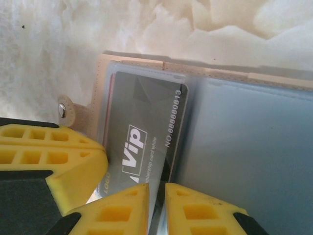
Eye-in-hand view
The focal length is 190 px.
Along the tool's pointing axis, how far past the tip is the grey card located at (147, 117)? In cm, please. 2.6 cm
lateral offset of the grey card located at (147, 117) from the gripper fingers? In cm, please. Left: 0.6 cm
